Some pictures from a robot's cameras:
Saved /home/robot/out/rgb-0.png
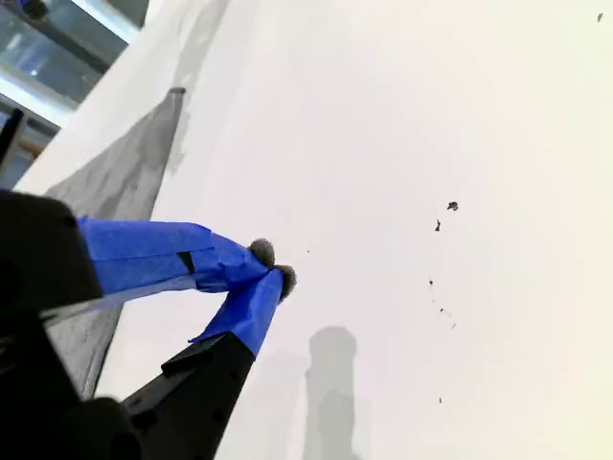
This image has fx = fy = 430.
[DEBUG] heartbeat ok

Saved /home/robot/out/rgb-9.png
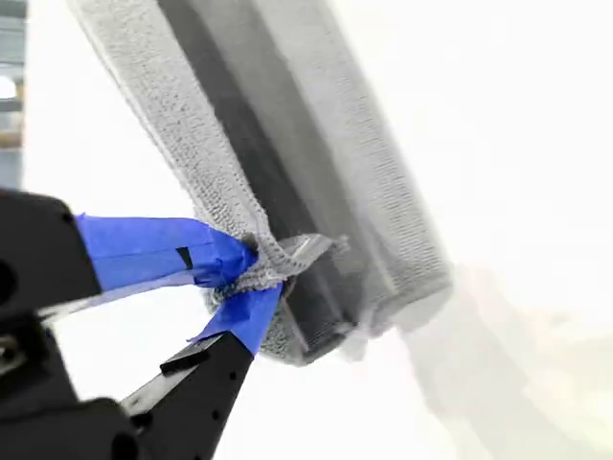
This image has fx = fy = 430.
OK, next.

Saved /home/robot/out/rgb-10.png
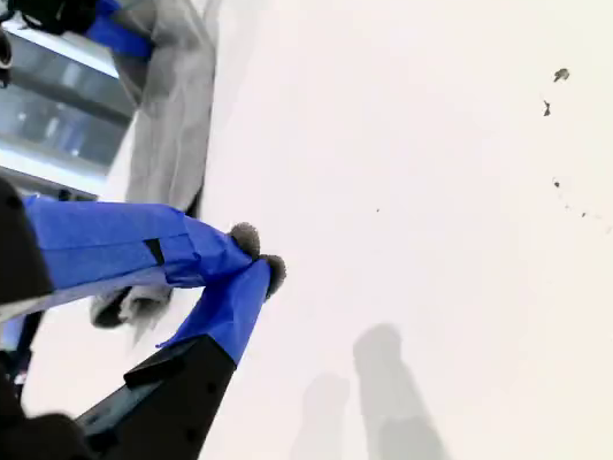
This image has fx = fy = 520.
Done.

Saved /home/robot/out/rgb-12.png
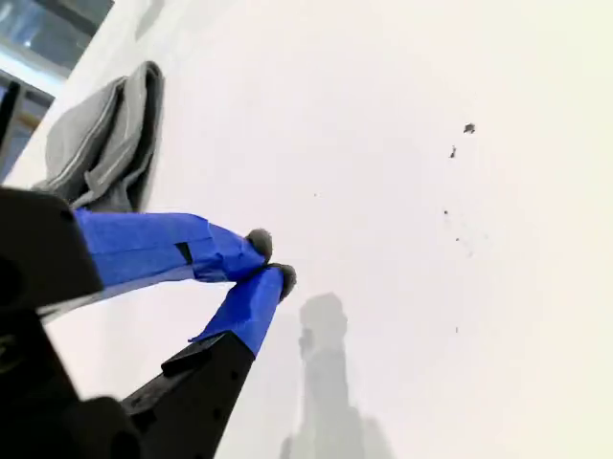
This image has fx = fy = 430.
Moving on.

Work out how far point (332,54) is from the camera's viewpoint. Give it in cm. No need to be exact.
22 centimetres
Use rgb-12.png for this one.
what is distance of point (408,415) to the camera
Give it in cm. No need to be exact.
12 centimetres
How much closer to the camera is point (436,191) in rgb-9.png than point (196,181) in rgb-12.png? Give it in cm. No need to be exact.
12 centimetres
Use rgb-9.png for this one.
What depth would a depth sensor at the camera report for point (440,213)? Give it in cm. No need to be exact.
16 centimetres
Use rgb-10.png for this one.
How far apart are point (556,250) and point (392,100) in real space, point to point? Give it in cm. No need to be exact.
10 centimetres
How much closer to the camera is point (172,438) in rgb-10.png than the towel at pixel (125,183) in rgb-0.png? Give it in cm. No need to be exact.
35 centimetres
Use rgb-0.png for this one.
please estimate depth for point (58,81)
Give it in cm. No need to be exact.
321 centimetres
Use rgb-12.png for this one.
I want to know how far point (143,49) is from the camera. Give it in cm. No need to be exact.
50 centimetres
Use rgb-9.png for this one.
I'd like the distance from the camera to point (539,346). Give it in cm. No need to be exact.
14 centimetres
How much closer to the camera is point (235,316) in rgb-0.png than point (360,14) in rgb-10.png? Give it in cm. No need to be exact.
13 centimetres
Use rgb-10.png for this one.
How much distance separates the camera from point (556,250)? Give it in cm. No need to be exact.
12 centimetres
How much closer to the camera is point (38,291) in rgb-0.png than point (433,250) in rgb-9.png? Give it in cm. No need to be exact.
10 centimetres
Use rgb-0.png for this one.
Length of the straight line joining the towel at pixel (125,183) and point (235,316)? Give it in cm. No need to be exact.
38 centimetres
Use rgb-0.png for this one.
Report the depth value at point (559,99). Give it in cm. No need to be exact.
15 centimetres
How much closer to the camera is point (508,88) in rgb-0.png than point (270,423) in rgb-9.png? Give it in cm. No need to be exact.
7 centimetres
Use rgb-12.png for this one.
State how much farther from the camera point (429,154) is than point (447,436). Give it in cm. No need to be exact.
4 centimetres
